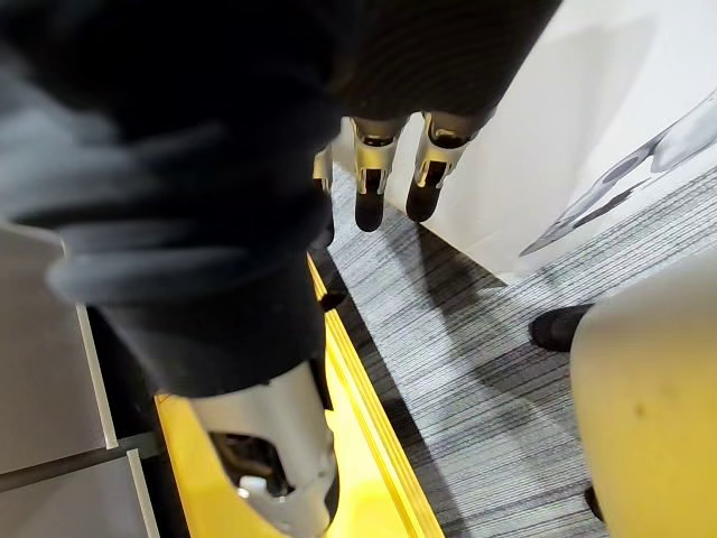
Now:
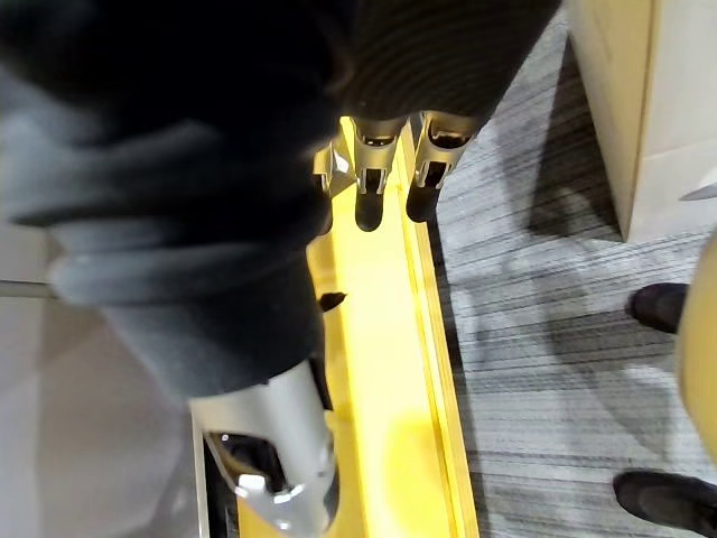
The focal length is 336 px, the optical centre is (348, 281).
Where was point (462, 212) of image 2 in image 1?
[374, 290]
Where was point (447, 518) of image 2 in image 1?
out of view
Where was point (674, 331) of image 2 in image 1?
[572, 351]
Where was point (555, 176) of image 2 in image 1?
[436, 244]
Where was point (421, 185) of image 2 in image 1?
on the gripper
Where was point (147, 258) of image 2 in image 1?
on the gripper
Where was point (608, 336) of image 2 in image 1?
[527, 368]
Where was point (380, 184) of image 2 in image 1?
on the gripper
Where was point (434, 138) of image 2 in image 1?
on the gripper
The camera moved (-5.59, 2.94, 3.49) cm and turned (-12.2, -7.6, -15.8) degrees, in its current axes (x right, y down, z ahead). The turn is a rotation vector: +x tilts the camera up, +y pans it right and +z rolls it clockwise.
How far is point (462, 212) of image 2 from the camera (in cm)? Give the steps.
Same point in image 1: (374, 290)
Lens distortion: small
Corrected for the turn = (374, 290) rotated by (12.2, 7.6, 15.8) degrees = (426, 231)
Parallax in x = 426 - 462 = -36 px
Pixels from centre = 426 - 348 = 78 px
Depth = (focal length × move right - pixels from centre × move ahead) / parallax = (336 × (-5.59) - 78 × 3.49) / (-36) = (-1878.24 - 272.22) / (-36) = -2150.46 / (-36) = 59.7 cm
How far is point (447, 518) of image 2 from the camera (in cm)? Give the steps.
Same point in image 1: out of view, so can't triangulate
Estimated depth ≈ 40.9 cm
